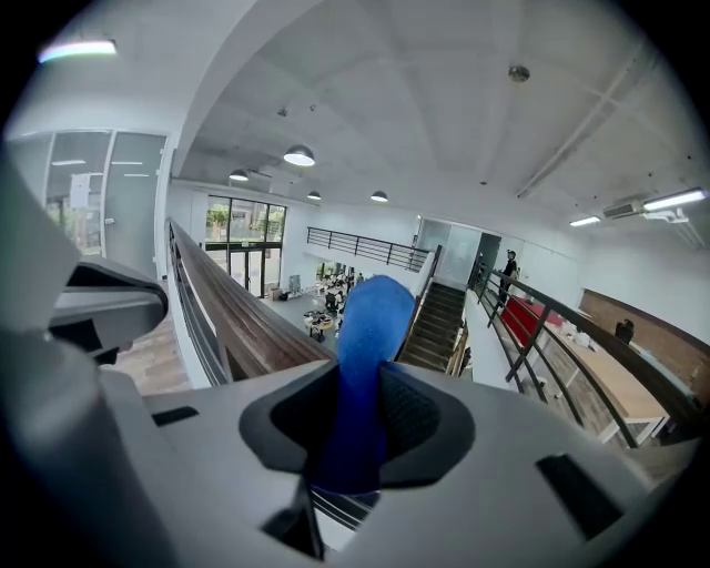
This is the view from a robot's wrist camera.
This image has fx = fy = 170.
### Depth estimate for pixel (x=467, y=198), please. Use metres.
roughly 4.5 meters

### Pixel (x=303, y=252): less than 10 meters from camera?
yes

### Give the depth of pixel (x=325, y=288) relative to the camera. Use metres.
roughly 10.2 meters

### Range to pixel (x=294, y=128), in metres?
roughly 3.1 meters

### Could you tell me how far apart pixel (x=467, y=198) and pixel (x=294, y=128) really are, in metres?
roughly 5.4 meters

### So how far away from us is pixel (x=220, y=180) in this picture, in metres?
roughly 4.3 meters

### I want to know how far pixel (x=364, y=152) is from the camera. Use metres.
roughly 4.2 meters

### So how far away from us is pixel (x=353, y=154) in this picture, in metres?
roughly 4.3 meters

